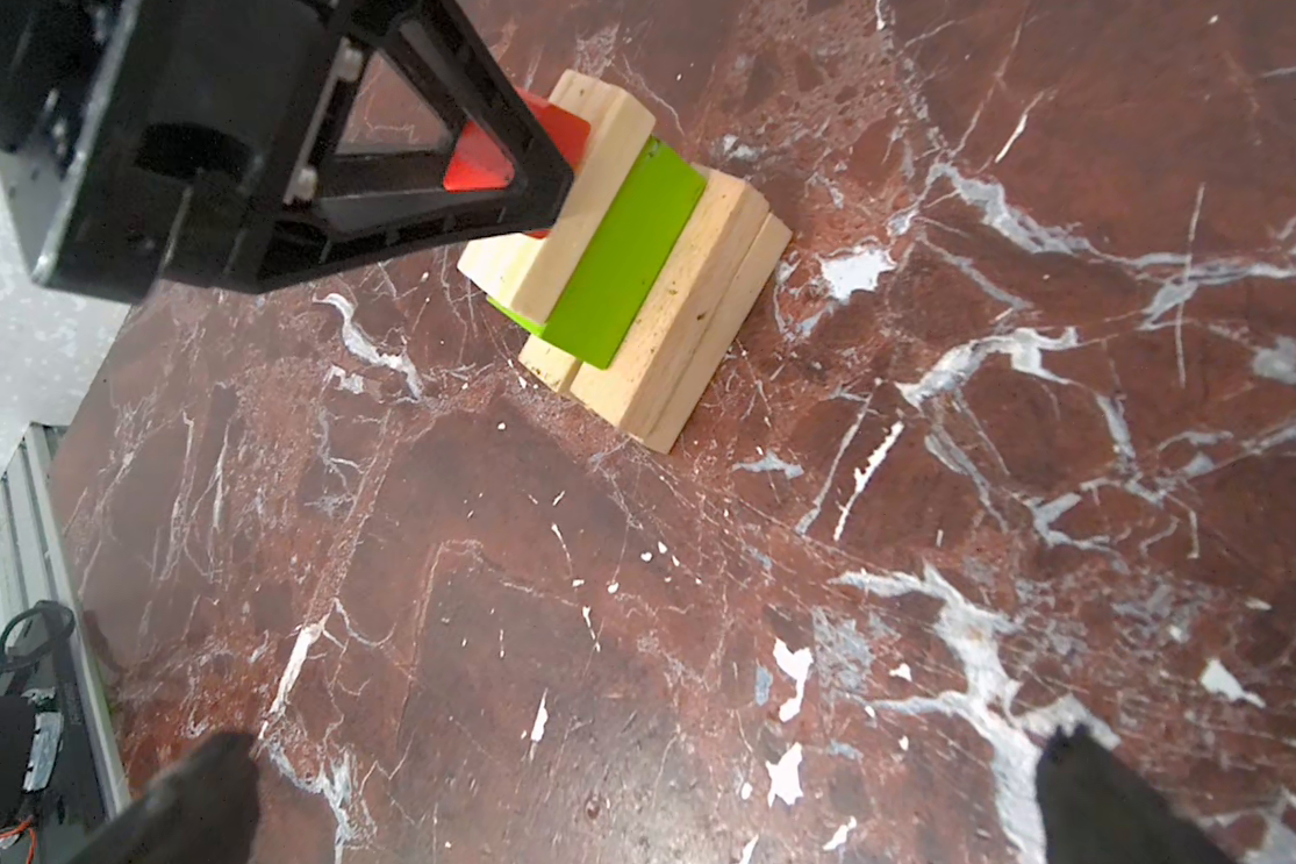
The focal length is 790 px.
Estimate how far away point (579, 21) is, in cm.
35.3
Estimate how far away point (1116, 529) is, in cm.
16.6
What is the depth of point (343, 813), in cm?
28.1
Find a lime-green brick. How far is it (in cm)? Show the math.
Position in the image: (656, 201)
Opposite edges: (552, 344), (699, 171)
Apparent span = √((699 − 552)² + (344 − 171)²) = 227 px
Real span ≈ 6.3 cm
Depth = focal length × real span / apparent span = 790 × 6.3 / 227 = 21.9 cm
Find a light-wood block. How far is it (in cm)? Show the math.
Position in the image: (764, 254)
Opposite edges: (650, 447), (783, 223)
Apparent span = √((783 − 650)² + (447 − 223)²) = 261 px
Real span ≈ 7.5 cm
Depth = focal length × real span / apparent span = 790 × 7.5 / 261 = 22.7 cm
